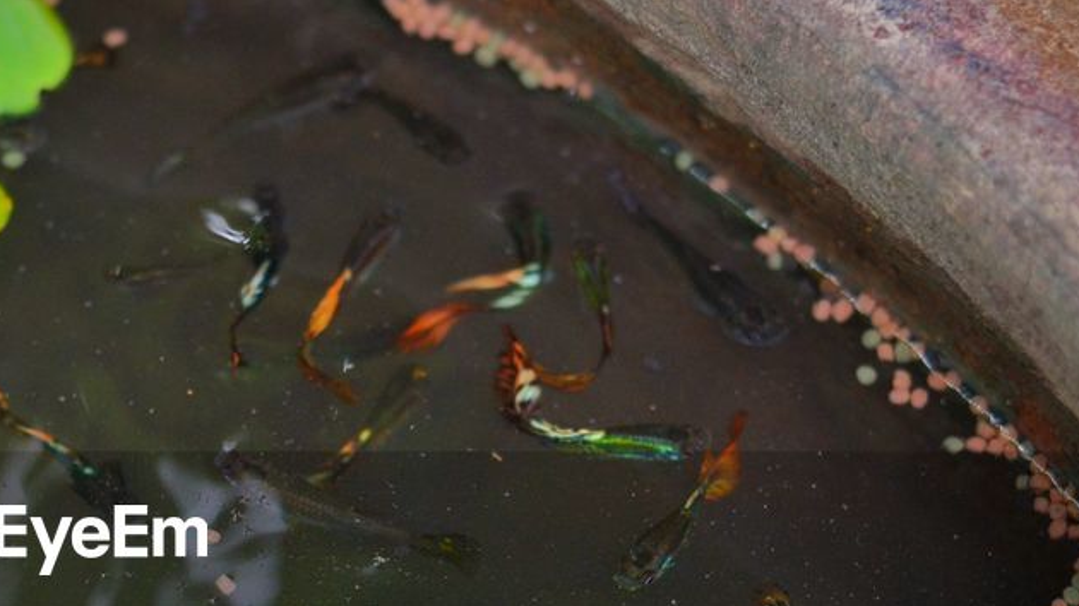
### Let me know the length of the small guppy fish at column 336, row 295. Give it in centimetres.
2.7 cm

